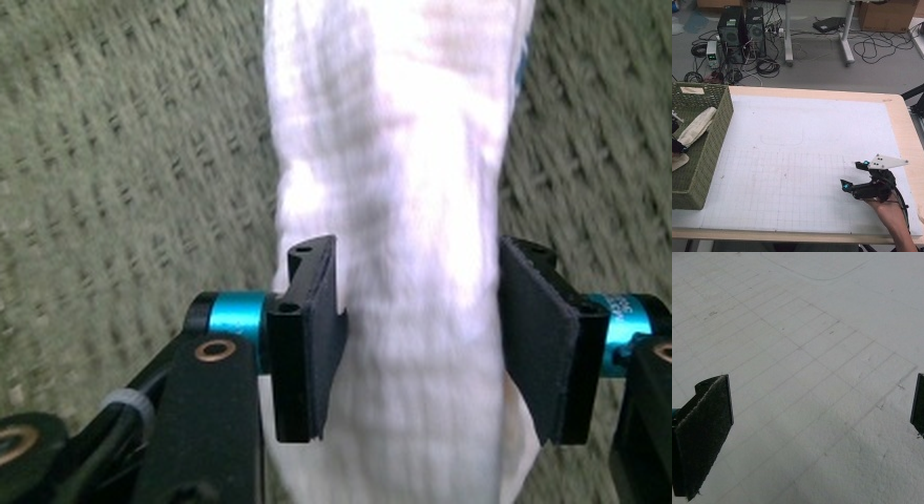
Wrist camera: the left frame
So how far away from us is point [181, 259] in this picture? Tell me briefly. From the viewpoint of this photo, point [181, 259] is 15.4 cm away.
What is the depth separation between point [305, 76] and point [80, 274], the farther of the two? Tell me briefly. Relative to point [305, 76], point [80, 274] is further back by 4.6 cm.
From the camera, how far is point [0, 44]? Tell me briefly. The depth of point [0, 44] is 17.1 cm.
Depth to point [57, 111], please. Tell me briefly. The estimated depth of point [57, 111] from the camera is 16.6 cm.
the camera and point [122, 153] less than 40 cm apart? yes
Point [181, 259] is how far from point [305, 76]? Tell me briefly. The estimated distance from point [181, 259] to point [305, 76] is 7.4 cm.
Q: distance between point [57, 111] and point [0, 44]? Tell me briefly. Straight-line distance, point [57, 111] to point [0, 44]: 3.4 cm.
